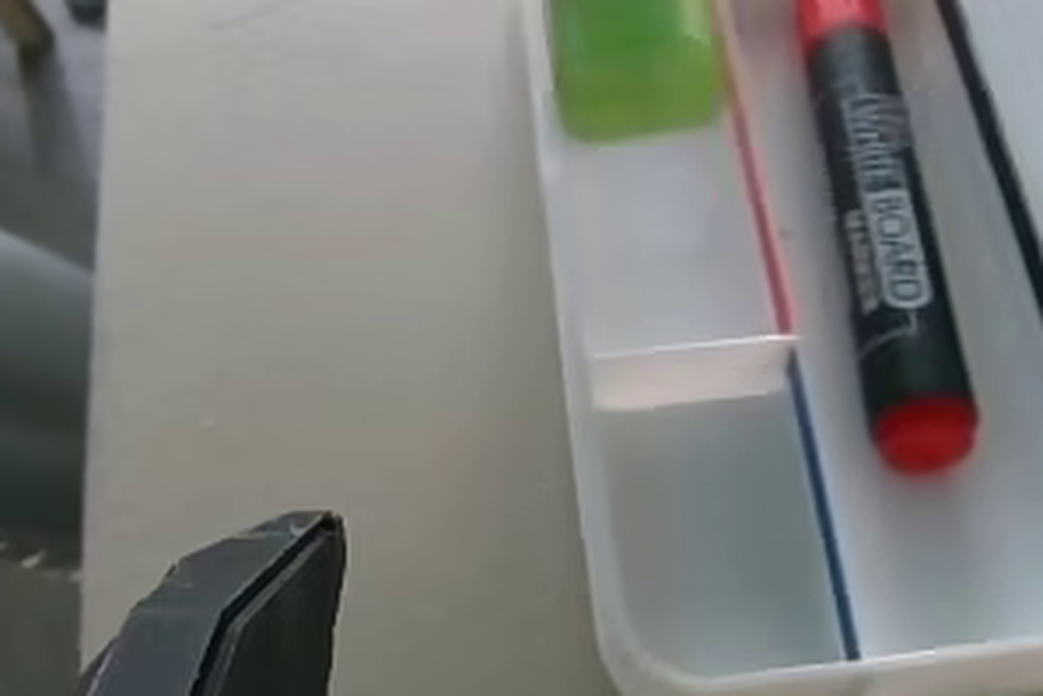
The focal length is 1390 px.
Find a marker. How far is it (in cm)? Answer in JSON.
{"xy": [922, 414], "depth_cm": 22.8}
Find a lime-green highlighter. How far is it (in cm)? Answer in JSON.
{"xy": [635, 43], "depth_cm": 20.8}
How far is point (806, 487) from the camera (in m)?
0.23
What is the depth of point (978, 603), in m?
0.22
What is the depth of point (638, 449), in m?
0.24
